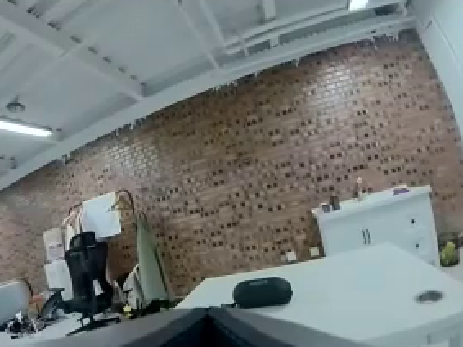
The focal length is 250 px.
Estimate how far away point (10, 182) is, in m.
4.16
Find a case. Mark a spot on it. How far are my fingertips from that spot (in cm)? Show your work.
Where the fingertips would meet: at (189, 304), depth ≈ 10.7 cm
Case: at (260, 293), depth ≈ 64.1 cm
Forward = object depth − fingertip depth = 64.1 − 10.7 = 53.4 cm
Right of the fingertips ≈ 16.0 cm
Down from the fingertips ≈ 23.7 cm
Total distance = √(forward² + right² + down²) = √(53.4² + 16.0² + 23.7²) = 60.6 cm
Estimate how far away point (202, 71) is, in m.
2.90
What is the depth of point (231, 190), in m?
2.71
